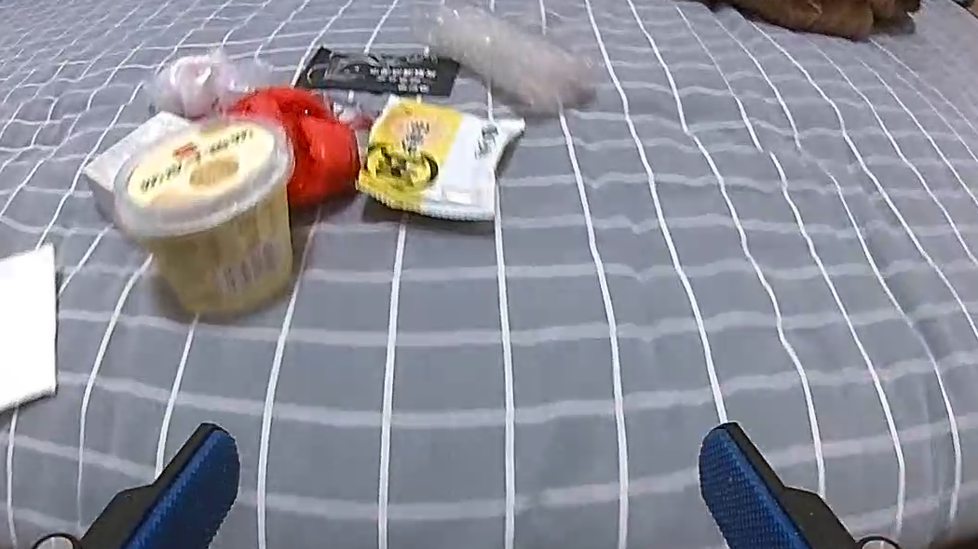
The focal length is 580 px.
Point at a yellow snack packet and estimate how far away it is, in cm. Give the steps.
Location: (431, 161)
Endpoints: (368, 146), (496, 172)
Size in the image = sqrt((496 - 368)^2 + (172 - 146)^2) = 131 px
True size: about 7.5 cm
Distance = focal length * true size / size in the image = 580 * 7.5 / 131 = 33.2 cm
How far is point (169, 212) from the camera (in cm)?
21.2
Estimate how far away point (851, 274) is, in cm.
28.9
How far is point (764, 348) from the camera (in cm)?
25.4
